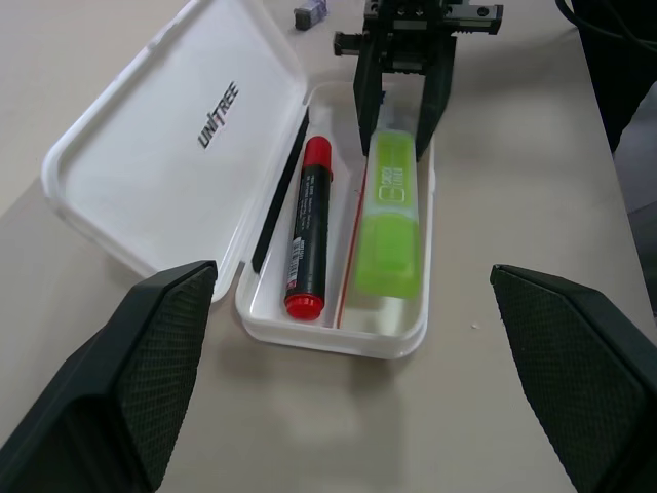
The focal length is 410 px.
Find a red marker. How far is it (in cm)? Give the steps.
Position in the image: (308, 220)
Edge pixels: (295, 227), (327, 229)
Size in pixels = sqrt((327 - 295)^2 + (229 - 227)^2) = 32 px
True size ≈ 1.8 cm
Distance from the camera = focal length * true size / size in pixels = 410 * 1.8 / 32 = 23.1 cm
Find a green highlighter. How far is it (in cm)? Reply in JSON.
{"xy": [392, 226], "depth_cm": 18.6}
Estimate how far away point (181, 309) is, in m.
0.08
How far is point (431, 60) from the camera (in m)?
0.23
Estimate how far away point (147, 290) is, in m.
0.08
